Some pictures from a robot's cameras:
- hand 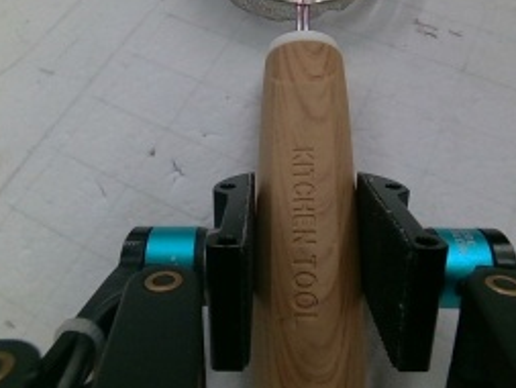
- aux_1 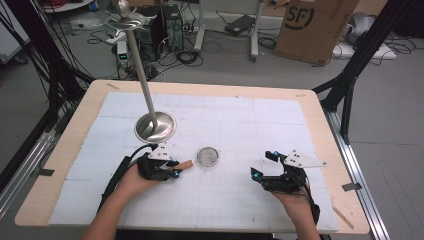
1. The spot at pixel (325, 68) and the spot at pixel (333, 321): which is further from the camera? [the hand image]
the spot at pixel (325, 68)
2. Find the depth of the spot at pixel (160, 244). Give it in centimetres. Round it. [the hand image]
8 cm
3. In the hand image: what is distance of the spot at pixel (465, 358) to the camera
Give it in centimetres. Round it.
7 cm
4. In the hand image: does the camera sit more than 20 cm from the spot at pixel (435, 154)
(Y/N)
N
